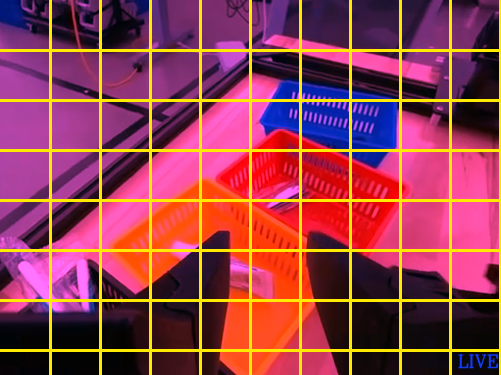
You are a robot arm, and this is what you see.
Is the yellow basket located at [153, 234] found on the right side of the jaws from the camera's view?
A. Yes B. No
B
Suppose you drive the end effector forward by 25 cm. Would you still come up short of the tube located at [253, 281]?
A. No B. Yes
A
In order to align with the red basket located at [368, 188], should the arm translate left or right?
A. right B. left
A
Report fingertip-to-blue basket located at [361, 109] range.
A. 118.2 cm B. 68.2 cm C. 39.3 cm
C
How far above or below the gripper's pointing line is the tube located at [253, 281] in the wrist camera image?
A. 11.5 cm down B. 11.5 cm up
A
